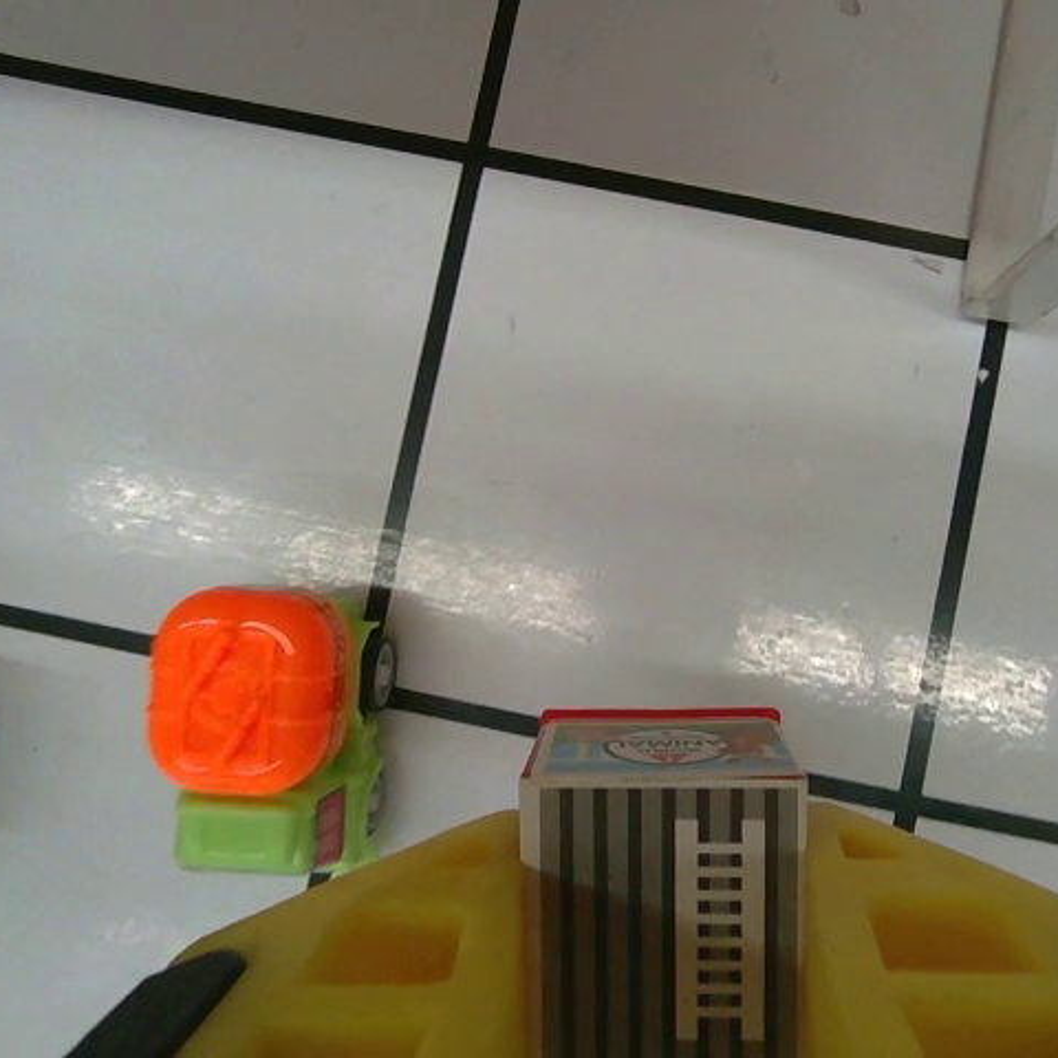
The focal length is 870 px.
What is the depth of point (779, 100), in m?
0.160
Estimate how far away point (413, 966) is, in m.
0.072
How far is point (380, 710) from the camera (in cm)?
15.1
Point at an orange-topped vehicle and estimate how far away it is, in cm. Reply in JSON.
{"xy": [270, 715], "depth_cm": 12.0}
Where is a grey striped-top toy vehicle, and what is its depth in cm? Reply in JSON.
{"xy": [664, 849], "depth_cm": 7.8}
